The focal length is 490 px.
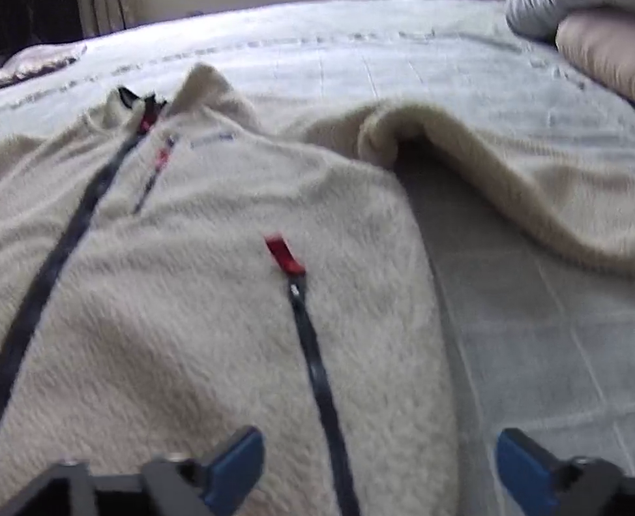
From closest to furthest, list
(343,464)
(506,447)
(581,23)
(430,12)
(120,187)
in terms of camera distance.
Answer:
(506,447) < (343,464) < (120,187) < (581,23) < (430,12)

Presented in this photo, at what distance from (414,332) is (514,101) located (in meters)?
0.47

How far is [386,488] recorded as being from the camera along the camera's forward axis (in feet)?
0.56

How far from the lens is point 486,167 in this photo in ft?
1.07

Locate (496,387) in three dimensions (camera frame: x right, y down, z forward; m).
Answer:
(0.094, 0.067, 0.236)

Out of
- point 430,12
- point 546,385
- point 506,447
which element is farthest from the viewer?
point 430,12

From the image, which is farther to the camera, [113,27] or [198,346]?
[113,27]

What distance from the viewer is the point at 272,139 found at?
474mm

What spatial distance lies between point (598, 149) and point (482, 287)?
0.30 metres

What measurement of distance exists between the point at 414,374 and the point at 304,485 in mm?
73

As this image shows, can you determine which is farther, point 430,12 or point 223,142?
point 430,12

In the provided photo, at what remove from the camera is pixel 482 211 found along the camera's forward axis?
1.214 feet

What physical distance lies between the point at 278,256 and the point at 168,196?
0.487 ft

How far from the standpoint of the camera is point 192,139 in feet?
1.66

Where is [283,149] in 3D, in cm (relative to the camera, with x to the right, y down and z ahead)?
(-3.3, -10.2, 44.6)

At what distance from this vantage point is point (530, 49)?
80.6cm

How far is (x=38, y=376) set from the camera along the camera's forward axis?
0.26 meters

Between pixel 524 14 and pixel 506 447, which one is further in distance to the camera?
pixel 524 14

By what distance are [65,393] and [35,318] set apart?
8.7 cm

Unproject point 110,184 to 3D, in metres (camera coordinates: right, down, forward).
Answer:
(-0.208, -0.078, 0.450)

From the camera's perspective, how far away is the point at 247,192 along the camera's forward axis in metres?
0.39

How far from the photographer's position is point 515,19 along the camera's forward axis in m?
0.94

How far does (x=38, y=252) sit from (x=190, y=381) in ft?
0.77
